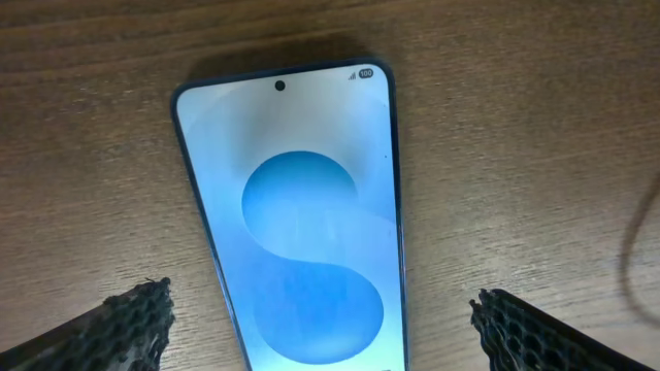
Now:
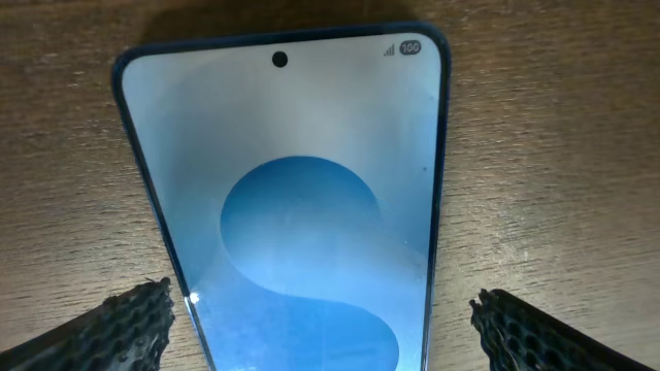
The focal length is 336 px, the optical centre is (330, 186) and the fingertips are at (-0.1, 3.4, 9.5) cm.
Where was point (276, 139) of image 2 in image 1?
[280, 140]
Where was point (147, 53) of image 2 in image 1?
[192, 86]
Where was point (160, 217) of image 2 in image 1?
[198, 202]
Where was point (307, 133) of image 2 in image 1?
[301, 135]
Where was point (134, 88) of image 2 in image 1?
[185, 110]
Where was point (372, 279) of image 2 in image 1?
[357, 244]
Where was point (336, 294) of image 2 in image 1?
[330, 257]
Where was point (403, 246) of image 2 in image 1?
[378, 217]
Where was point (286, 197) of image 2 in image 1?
[288, 181]
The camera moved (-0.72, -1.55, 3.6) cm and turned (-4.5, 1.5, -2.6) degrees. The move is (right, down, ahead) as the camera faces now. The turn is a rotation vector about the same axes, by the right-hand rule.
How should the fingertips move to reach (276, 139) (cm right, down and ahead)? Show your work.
In image 1: (280, 140)
Lens distortion: small
With the camera's turn undone = (280, 140) rotated by (4.5, -1.5, 2.6) degrees = (273, 110)
Parallax in y = 110 - 139 = -29 px
Pixels from centre = 110 - 186 = -76 px
Depth = (focal length · move down - pixels from centre · move ahead) / parallax = (336 · (-1.55) - (-76) · 3.6) / (-29) = (-520.8 - (-273.6)) / (-29) = -247.2 / (-29) = 8.5 cm
Right of the camera = (x - centre x) · depth / focal length = (276 - 330) · 8.5 / 336 = -1.4 cm
Down from the camera = (y - centre y) · depth / focal length = (139 - 186) · 8.5 / 336 = -1.2 cm
Offset = (right, down, depth) - fingertips = (-1.4, -1.2, 8.5) - (-0.1, 3.4, 9.5) = (-1.3, -4.6, -1.0) cm
Would closing now pinch that exact spot? no
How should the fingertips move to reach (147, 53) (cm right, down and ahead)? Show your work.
In image 1: (192, 86)
Lens distortion: small
With the camera's turn undone = (192, 86) rotated by (4.5, -1.5, 2.6) degrees = (183, 49)
Parallax in x = 183 - 147 = 36 px
Pixels from centre = 183 - 330 = -147 px
Depth = (focal length · move right - pixels from centre · move ahead) / parallax = (336 · (-0.72) - (-147) · 3.6) / 36 = (-241.92 - (-529.2)) / 36 = 287.28 / 36 = 8.0 cm
Right of the camera = (x - centre x) · depth / focal length = (147 - 330) · 8.0 / 336 = -4.4 cm
Down from the camera = (y - centre y) · depth / focal length = (53 - 186) · 8.0 / 336 = -3.2 cm
Offset = (right, down, depth) - fingertips = (-4.4, -3.2, 8.0) - (-0.1, 3.4, 9.5) = (-4.3, -6.6, -1.5) cm
Would closing now pinch that exact spot? no
